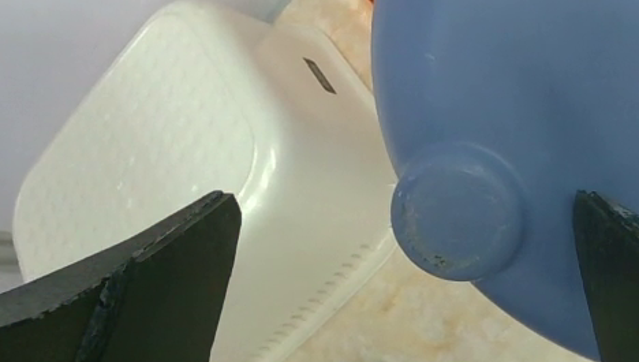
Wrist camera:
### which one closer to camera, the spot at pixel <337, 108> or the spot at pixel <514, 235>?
The spot at pixel <514, 235>.

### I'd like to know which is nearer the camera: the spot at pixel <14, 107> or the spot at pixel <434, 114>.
The spot at pixel <434, 114>.

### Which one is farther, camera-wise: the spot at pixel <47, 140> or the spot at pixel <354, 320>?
The spot at pixel <47, 140>.

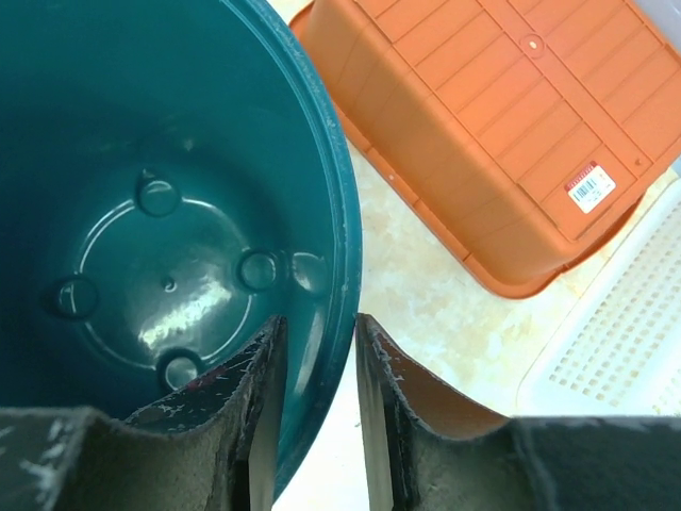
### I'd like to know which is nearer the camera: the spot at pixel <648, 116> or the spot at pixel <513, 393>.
The spot at pixel <648, 116>.

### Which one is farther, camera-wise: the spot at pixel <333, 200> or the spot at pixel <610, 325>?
The spot at pixel <610, 325>.

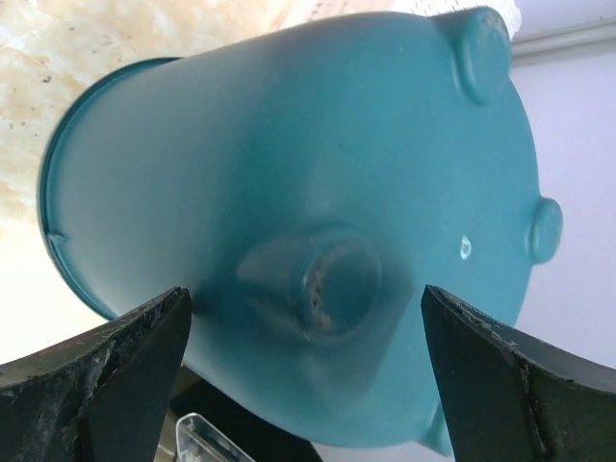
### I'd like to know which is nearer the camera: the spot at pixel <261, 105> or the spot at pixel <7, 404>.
The spot at pixel <7, 404>.

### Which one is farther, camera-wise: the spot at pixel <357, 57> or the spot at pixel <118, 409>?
The spot at pixel <357, 57>.

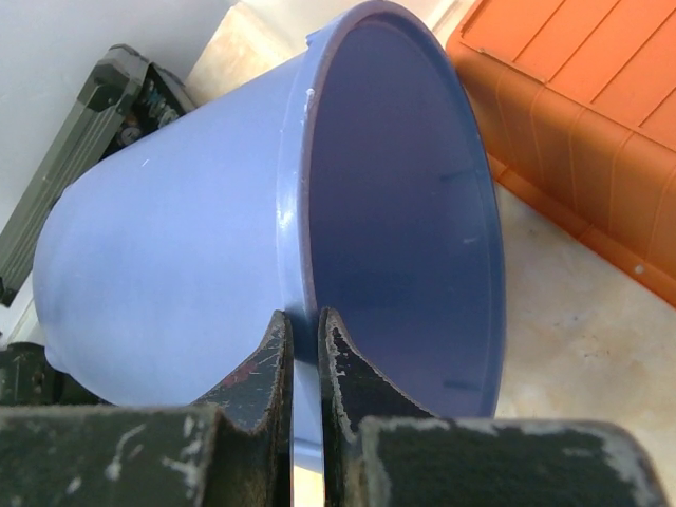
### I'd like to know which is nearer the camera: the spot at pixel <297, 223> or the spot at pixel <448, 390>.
The spot at pixel <297, 223>.

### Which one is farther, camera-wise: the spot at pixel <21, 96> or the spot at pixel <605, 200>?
The spot at pixel <21, 96>.

